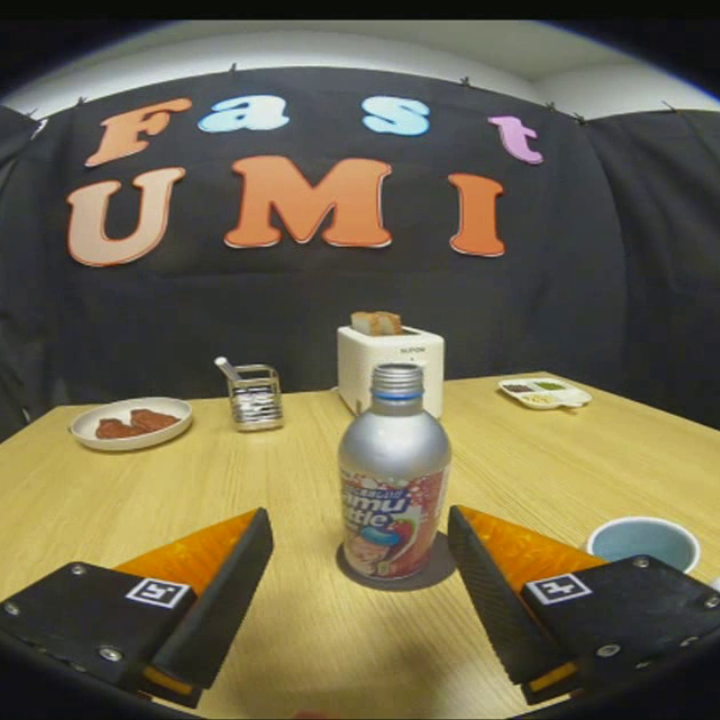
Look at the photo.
Hey, how wide's the silver metal bottle at pixel (x=393, y=479)?
A. 0.11 m
B. 0.06 m
Answer:
B. 0.06 m
Between the dark round coaster at pixel (x=398, y=578) and the cup at pixel (x=645, y=541), which is further from where the shot was taken?
A. the dark round coaster
B. the cup
Answer:
A. the dark round coaster
